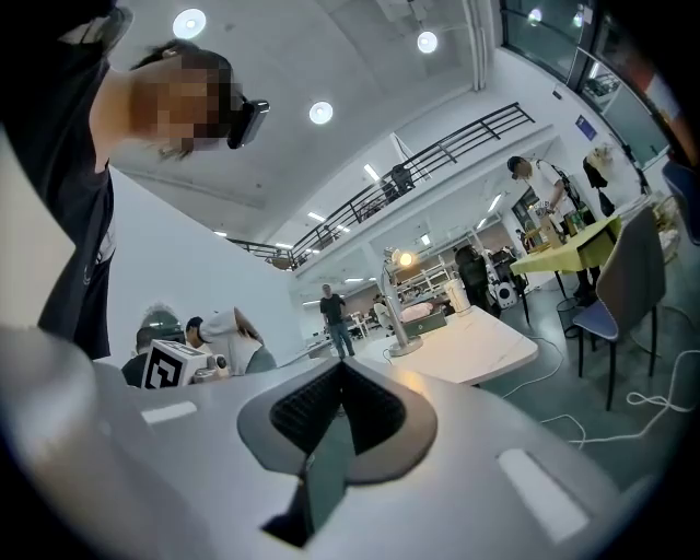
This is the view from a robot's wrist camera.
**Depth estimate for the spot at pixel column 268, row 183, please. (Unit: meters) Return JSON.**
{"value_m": 4.73}

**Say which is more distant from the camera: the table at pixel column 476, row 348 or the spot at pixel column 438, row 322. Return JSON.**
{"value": "spot at pixel column 438, row 322"}

